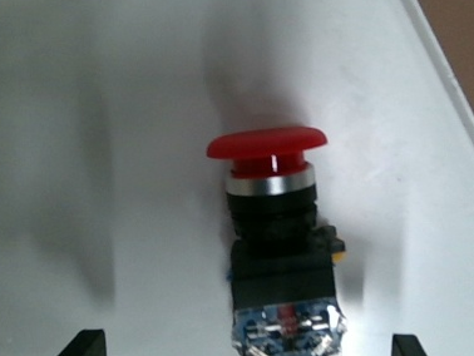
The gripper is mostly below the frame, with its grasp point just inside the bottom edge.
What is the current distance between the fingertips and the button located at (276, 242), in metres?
~0.037 m
